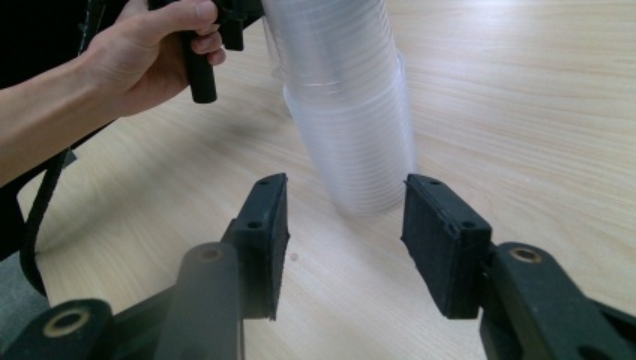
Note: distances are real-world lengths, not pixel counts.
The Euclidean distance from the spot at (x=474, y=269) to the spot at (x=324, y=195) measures 18.3 centimeters.
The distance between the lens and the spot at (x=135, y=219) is 30.8 centimeters.
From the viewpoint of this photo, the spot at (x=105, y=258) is 28.5 centimeters away.
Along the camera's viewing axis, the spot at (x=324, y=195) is 25.4 centimeters out.
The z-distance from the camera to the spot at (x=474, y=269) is 7.4 centimeters.
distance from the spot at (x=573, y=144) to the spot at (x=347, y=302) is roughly 18.3 centimeters
